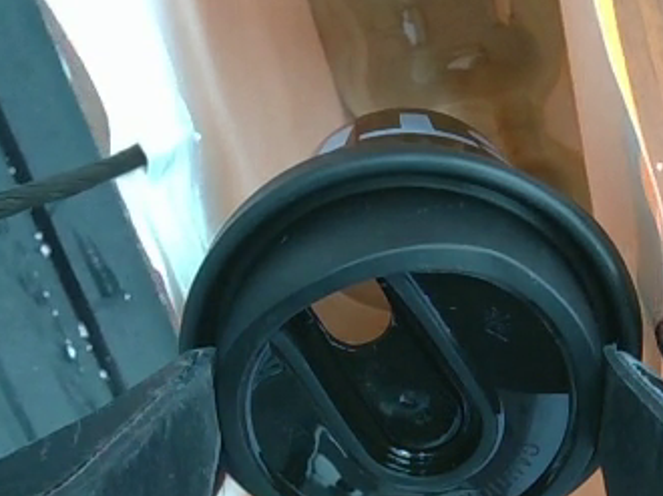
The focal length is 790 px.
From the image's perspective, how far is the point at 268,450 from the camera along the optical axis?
145mm

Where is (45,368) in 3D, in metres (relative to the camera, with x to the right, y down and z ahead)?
(-0.134, 0.057, 0.385)

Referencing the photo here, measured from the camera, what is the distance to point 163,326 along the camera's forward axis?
0.40m

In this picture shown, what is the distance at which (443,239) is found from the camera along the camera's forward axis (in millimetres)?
127

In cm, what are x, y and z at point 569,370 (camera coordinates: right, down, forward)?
(4.1, 2.1, 13.3)

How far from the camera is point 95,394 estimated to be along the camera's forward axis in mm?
394

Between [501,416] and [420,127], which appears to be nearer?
[501,416]

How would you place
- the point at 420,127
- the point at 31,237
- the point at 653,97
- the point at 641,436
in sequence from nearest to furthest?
1. the point at 641,436
2. the point at 420,127
3. the point at 31,237
4. the point at 653,97

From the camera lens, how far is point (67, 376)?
389 millimetres

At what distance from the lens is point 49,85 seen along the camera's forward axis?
0.37 m

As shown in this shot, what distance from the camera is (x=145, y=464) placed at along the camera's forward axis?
9.7 centimetres

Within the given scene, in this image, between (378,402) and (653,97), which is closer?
(378,402)

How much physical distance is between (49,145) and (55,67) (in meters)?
0.04

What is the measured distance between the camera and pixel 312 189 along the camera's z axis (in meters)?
0.14

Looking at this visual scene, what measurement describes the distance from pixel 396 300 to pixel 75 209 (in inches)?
11.08

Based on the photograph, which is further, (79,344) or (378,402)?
(79,344)

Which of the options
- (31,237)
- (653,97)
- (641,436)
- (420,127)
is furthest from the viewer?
(653,97)

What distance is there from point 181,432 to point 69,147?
0.967ft

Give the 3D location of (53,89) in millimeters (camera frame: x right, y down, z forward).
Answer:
(-125, -72, 373)

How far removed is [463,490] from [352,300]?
0.04 metres

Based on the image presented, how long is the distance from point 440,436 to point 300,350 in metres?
0.03

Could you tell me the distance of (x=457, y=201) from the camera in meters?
0.14

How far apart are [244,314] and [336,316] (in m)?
0.02
